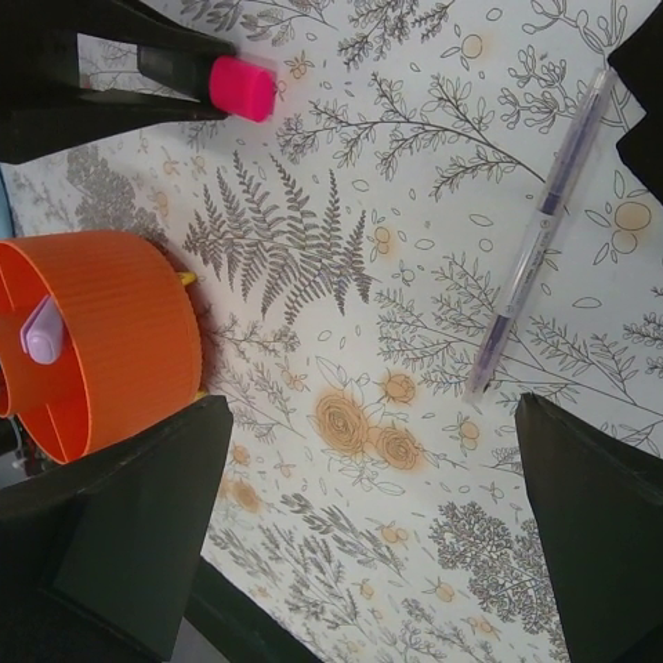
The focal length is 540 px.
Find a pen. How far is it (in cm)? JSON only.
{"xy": [584, 127], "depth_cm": 20.4}
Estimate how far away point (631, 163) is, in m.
0.193
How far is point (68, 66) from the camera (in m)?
0.271
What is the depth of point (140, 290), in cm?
33.2
